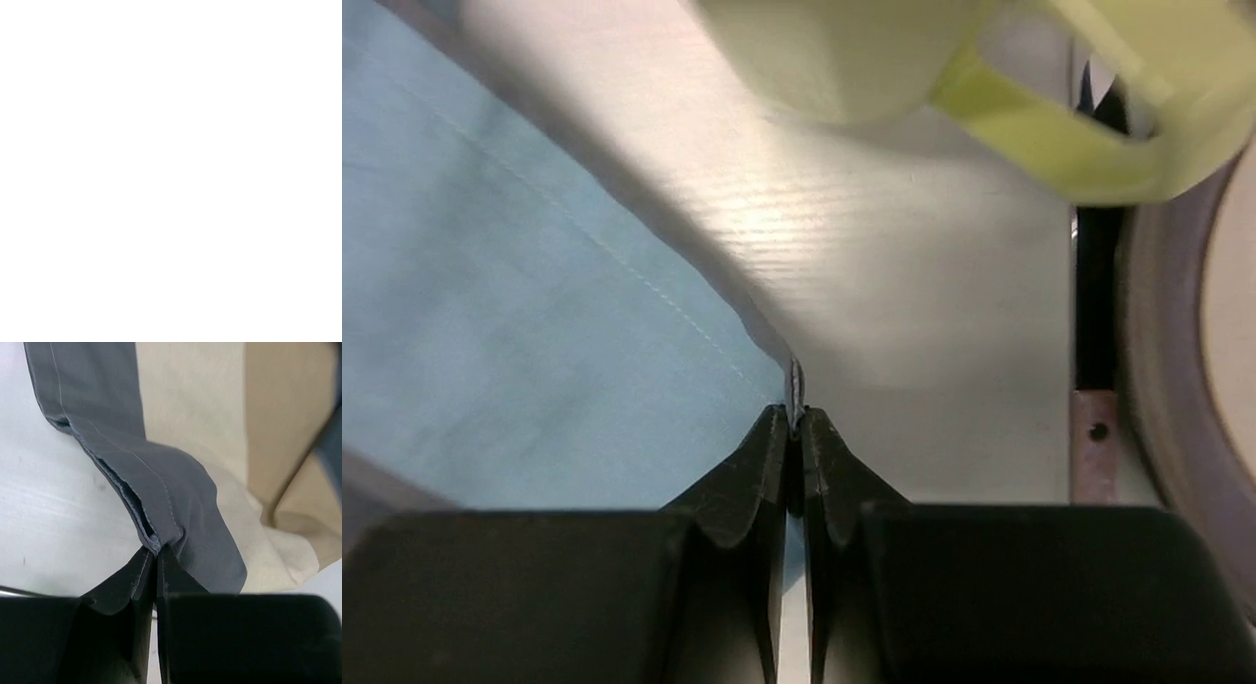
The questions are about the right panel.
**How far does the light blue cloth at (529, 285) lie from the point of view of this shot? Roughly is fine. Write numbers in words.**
Seven inches

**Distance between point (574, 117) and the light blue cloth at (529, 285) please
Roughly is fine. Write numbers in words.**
Two inches

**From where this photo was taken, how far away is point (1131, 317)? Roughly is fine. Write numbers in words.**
Five inches

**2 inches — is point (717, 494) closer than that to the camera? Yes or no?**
No

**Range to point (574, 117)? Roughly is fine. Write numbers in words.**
Seven inches

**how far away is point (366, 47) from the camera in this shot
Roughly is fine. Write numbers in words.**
Seven inches

